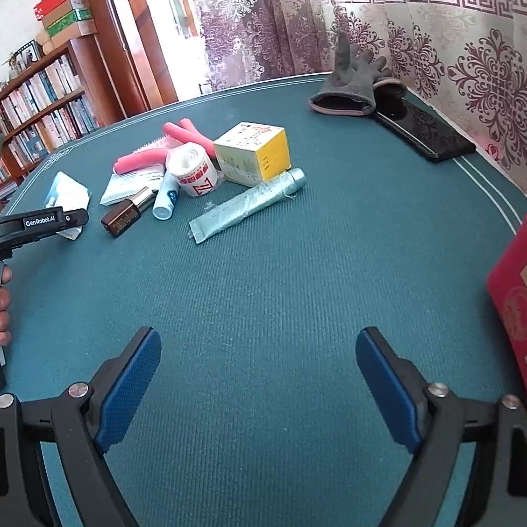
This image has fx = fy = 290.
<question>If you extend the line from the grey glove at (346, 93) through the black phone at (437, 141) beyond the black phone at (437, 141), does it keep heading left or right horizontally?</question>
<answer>Right</answer>
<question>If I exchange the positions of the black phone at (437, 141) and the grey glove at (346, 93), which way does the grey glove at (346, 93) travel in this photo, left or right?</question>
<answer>Right</answer>
